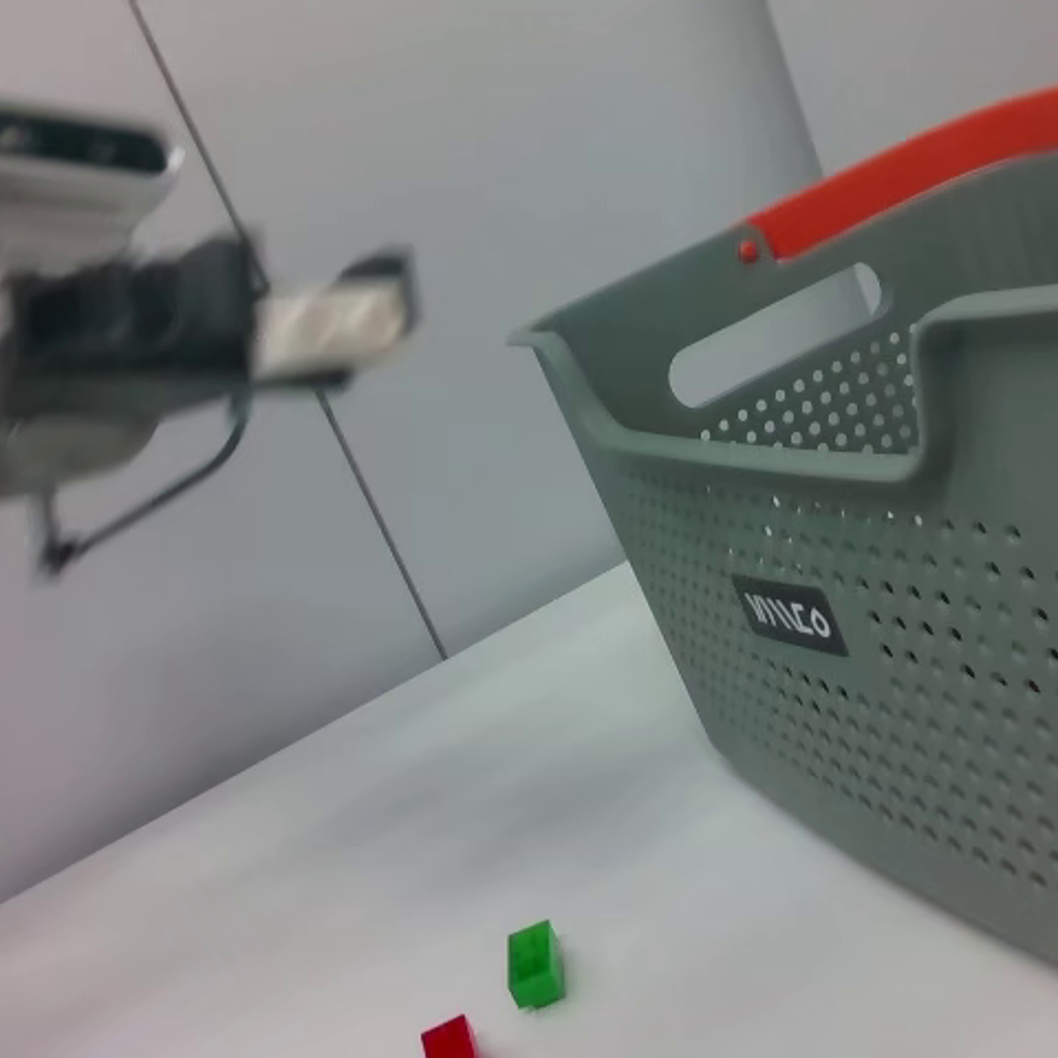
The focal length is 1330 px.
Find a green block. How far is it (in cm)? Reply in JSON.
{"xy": [536, 964], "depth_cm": 45.1}
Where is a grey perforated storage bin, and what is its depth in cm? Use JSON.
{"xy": [964, 567], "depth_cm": 30.6}
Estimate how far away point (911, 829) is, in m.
0.391
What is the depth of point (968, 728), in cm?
33.6
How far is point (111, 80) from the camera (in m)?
0.713
